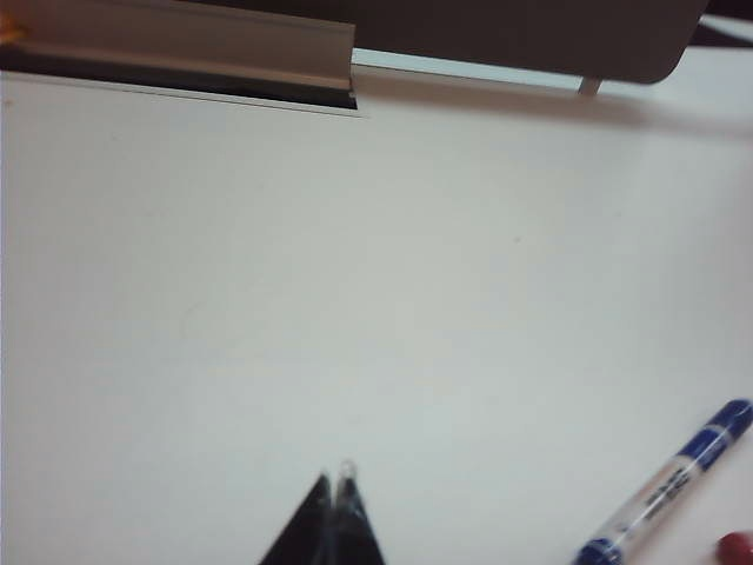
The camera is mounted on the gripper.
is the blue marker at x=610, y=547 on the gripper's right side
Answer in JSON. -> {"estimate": true}
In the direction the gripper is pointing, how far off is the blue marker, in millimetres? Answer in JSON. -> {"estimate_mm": 66}
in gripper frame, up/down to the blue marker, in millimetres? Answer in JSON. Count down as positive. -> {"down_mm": 108}
